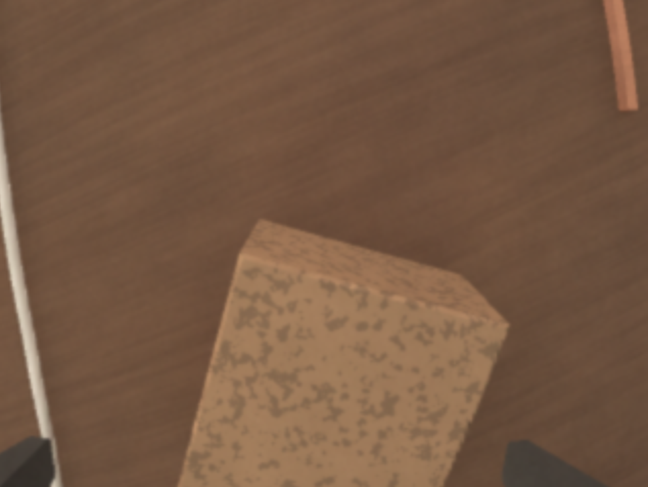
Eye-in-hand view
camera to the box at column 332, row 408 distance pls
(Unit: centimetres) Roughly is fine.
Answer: 12
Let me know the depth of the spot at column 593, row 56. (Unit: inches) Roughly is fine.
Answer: 6
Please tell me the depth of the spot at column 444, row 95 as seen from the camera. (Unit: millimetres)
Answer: 151
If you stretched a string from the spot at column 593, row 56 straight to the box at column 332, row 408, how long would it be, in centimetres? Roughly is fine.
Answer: 12
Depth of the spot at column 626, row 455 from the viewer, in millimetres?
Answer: 174
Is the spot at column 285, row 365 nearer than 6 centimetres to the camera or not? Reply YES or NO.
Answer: NO.
